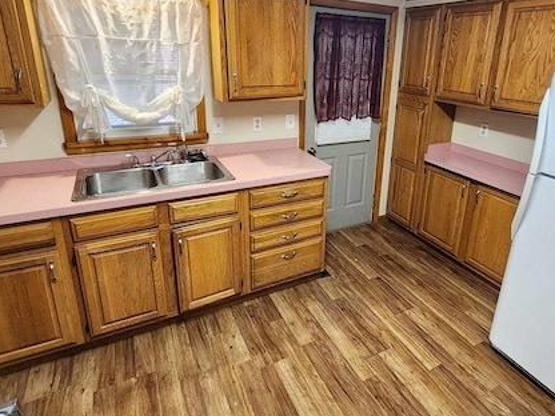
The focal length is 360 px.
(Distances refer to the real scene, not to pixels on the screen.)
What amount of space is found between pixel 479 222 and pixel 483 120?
880mm

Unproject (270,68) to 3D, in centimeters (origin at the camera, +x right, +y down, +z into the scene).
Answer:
(-4, -93, 228)

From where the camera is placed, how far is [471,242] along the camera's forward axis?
2645 mm

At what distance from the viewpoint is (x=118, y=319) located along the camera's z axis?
7.37 ft

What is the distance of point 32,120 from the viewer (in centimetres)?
221

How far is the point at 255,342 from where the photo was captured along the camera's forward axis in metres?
2.28

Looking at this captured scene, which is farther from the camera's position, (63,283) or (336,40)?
(336,40)

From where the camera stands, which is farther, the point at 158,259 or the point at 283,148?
the point at 283,148

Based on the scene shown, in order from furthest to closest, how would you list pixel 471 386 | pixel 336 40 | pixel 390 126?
pixel 390 126 → pixel 336 40 → pixel 471 386

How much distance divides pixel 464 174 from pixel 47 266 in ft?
8.79

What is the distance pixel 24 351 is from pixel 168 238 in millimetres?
860

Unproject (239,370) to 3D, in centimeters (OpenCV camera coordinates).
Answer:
(-18, 87, 211)

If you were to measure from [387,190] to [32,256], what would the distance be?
2.83 meters

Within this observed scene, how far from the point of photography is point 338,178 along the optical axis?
3.29 metres

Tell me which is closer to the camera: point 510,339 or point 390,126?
point 510,339

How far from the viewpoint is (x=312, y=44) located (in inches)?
106

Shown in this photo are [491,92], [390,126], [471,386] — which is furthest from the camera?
[390,126]

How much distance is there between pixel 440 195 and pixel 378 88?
43.8 inches

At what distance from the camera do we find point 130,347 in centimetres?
231

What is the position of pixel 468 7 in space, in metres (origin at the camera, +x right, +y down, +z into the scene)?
(1.41, -1.48, 2.30)

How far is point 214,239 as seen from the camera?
2.28m

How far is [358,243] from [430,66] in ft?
5.53

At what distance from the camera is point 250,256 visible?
96.6 inches
